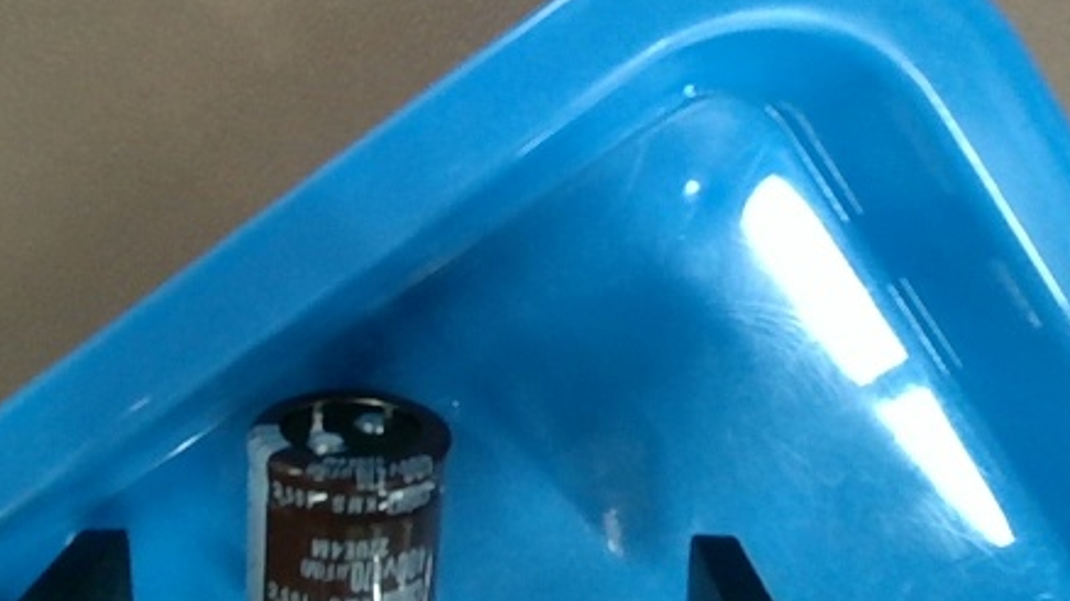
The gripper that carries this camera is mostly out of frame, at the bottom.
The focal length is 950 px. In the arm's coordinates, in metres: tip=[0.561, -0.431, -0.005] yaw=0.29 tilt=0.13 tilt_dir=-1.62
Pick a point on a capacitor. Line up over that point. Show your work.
Capacitor: pixel (345, 570)
Going straight down, the gripper lands at: (410, 585)
Error right in the image: about -0.006 m
Error up in the image: about 0.021 m
Image right, in the arm's axes = (cos(yaw), sin(yaw)) = (cos(0.29), sin(0.29)) = (0.958, 0.286)
Image up, in the arm's axes = (-sin(yaw), cos(yaw)) = (-0.286, 0.958)
Move = error right * image right + error up * image up = -0.006 * (0.958, 0.286) + 0.021 * (-0.286, 0.958) = (-0.012, 0.018) m
New position = tip + move = (0.561, -0.431) + (-0.012, 0.018) = (0.549, -0.413) m
Length of the move = sqrt((-0.012)^2 + 0.018^2) = 0.022 m
Lined up to begin with (within 0.02 m)? 0.022 >= 0.02, so no
